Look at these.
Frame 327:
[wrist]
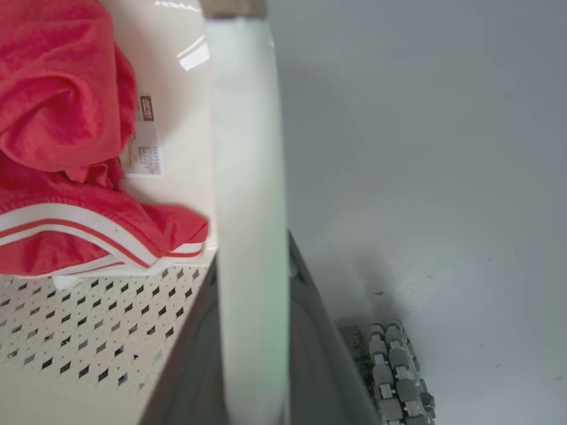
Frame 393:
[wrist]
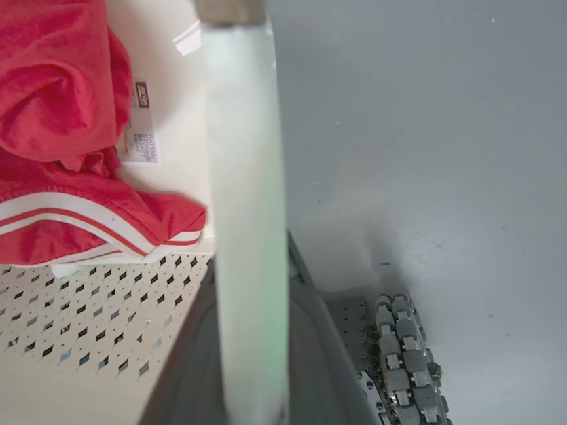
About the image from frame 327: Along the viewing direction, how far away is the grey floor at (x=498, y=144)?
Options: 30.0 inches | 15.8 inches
15.8 inches
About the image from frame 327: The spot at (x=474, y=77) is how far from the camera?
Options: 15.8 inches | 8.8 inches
15.8 inches
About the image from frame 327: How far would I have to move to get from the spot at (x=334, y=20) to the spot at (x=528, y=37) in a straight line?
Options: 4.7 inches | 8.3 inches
8.3 inches
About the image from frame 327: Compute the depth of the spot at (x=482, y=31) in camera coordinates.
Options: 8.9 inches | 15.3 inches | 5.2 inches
15.3 inches
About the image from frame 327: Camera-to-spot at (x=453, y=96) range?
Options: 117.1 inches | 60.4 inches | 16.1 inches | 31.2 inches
16.1 inches
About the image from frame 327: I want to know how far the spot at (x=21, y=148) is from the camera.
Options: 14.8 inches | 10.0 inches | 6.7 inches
6.7 inches
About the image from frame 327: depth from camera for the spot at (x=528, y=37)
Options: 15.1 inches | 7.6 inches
15.1 inches
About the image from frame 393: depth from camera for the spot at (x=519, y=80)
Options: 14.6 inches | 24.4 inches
14.6 inches
